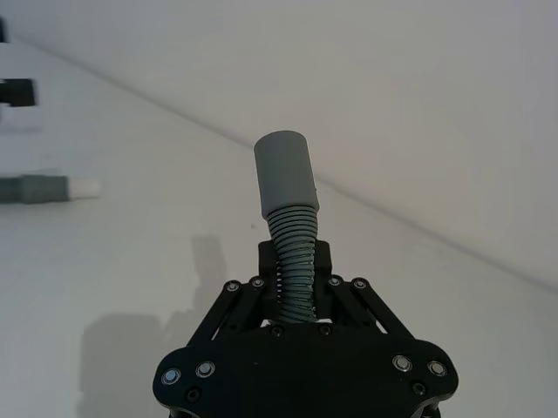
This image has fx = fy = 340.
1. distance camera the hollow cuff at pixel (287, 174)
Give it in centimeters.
17.2
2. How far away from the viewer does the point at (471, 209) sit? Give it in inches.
15.8
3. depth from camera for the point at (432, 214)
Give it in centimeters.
43.1
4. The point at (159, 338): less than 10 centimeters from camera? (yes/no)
no
